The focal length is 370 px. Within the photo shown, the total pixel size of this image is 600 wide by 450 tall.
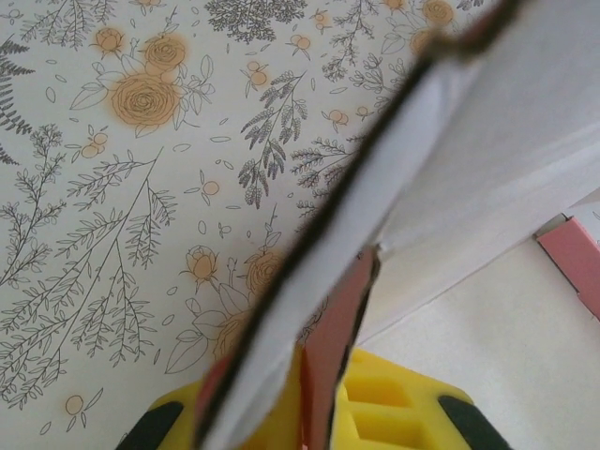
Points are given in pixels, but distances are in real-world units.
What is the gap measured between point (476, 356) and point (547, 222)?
0.096m

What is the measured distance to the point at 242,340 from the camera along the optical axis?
0.197 m

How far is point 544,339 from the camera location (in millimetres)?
213

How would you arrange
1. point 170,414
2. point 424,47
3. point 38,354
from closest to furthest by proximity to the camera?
point 170,414 → point 38,354 → point 424,47

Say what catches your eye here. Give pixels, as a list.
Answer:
- paper box [487, 140]

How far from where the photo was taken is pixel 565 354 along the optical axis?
0.693 feet

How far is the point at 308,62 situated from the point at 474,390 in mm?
237

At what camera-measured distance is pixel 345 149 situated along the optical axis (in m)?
0.245

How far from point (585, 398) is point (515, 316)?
56 mm

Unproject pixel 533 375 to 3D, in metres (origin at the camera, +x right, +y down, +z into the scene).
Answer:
(0.131, 0.085, 0.204)

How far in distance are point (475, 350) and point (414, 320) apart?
0.125ft

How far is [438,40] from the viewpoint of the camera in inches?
11.38

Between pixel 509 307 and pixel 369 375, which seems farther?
pixel 509 307

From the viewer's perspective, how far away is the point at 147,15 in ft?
0.859

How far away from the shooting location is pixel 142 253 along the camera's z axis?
0.206 metres

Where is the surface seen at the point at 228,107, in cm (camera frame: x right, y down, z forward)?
(-5.0, -7.9, 24.4)

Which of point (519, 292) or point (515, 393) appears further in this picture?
point (519, 292)

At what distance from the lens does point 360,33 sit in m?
0.281
